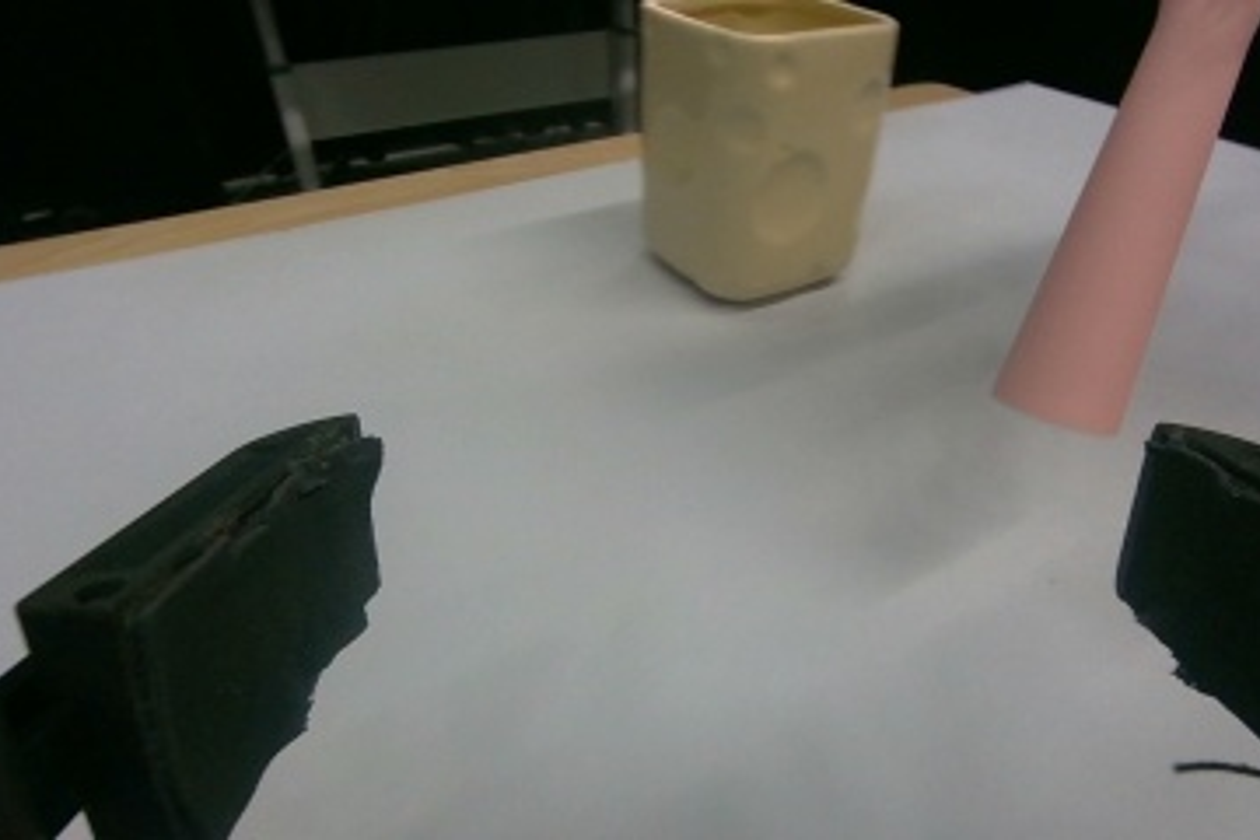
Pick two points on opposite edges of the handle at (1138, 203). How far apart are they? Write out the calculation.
Physical span ≈ 2.3 cm
Edges: (1087, 183), (1188, 223)
Span in pixels = √((1188 - 1087)² + (223 - 183)²) = 109 px
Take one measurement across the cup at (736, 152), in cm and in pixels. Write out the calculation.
Physical span ≈ 9.8 cm
Edges: (642, 152), (873, 152)
Span in pixels = 873 - 642 = 231 px
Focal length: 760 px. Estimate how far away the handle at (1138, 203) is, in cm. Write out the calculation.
Depth = focal length · physical span / span in pixels = 760 · 2.3 / 109 = 16.0 cm
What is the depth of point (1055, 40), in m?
0.870
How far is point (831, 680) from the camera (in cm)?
19.2
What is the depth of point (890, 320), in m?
0.331
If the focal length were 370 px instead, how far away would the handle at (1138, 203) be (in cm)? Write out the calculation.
Depth = focal length · physical span / span in pixels = 370 · 2.3 / 109 = 7.8 cm
